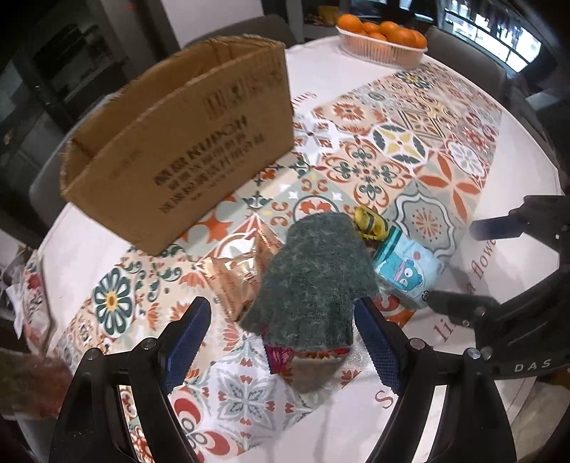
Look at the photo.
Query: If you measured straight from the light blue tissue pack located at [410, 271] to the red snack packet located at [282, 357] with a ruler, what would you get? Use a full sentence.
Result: Measured point to point, the light blue tissue pack located at [410, 271] and the red snack packet located at [282, 357] are 13.7 cm apart.
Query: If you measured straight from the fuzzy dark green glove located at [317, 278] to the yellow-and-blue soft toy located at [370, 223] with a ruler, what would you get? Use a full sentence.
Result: Measured point to point, the fuzzy dark green glove located at [317, 278] and the yellow-and-blue soft toy located at [370, 223] are 7.6 cm apart.
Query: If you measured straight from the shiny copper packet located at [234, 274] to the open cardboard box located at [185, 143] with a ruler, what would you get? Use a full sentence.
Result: Measured point to point, the shiny copper packet located at [234, 274] and the open cardboard box located at [185, 143] are 12.3 cm apart.
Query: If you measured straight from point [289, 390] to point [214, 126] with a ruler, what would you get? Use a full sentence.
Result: Measured point to point, point [289, 390] and point [214, 126] are 25.3 cm apart.
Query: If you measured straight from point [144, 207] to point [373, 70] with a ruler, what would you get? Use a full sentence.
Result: Measured point to point, point [144, 207] and point [373, 70] are 54.0 cm apart.
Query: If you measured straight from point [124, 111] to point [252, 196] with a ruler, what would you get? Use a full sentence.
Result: Measured point to point, point [124, 111] and point [252, 196] are 21.2 cm apart.
